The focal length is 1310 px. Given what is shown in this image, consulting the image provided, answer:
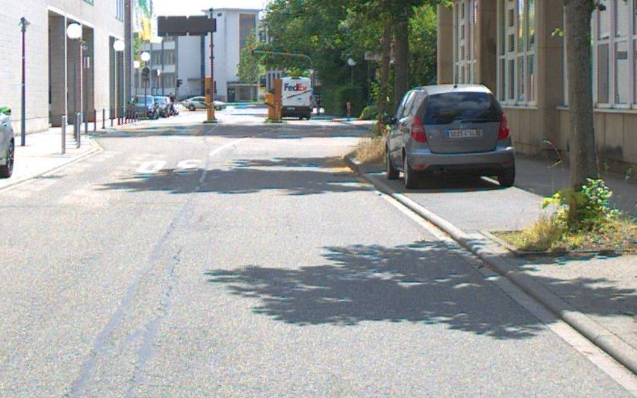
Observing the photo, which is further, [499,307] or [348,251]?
[348,251]

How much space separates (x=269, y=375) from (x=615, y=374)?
6.33 feet

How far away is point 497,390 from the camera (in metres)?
6.95

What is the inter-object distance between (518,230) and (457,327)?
512 centimetres

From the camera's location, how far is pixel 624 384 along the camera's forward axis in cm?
721

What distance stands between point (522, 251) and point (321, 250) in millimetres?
2015

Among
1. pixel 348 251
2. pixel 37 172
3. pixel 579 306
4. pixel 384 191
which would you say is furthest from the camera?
pixel 37 172

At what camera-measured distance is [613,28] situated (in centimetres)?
2420

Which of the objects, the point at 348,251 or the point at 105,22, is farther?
the point at 105,22

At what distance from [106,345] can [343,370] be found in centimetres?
151

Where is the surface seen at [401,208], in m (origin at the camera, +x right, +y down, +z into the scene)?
(1.12, 0.11, 17.77)

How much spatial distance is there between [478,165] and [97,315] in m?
12.5

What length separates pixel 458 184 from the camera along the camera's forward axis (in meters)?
21.6

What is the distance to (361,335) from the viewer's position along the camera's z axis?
28.0 ft

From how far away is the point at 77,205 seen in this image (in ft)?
59.5

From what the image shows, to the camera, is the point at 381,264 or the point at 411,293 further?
the point at 381,264

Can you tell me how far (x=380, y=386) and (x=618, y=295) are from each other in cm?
345

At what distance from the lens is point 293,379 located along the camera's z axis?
715 cm

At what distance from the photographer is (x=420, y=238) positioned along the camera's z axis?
1387 centimetres

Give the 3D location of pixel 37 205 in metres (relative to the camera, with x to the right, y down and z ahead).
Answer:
(-3.99, 0.10, 18.44)

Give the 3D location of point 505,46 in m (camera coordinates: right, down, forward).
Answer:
(4.89, -3.79, 34.15)

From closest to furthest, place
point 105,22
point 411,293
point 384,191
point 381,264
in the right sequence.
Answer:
point 411,293, point 381,264, point 384,191, point 105,22

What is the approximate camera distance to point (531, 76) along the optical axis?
105 ft
